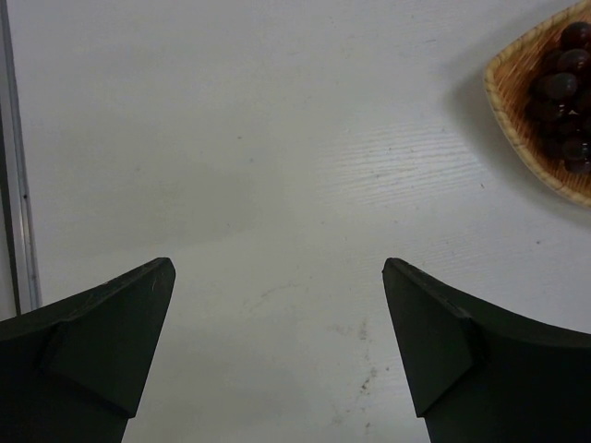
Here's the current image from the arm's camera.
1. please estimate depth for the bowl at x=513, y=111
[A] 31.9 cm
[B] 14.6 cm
[A]
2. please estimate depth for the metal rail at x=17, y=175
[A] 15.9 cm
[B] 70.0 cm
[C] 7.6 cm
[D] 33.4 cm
[D]
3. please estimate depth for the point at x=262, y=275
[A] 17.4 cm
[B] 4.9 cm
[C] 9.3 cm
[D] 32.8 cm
[D]
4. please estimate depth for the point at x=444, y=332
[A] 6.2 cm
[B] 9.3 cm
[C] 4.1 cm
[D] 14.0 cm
[B]
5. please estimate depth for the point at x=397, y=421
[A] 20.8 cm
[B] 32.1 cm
[B]
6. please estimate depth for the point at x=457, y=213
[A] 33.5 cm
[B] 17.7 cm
[A]
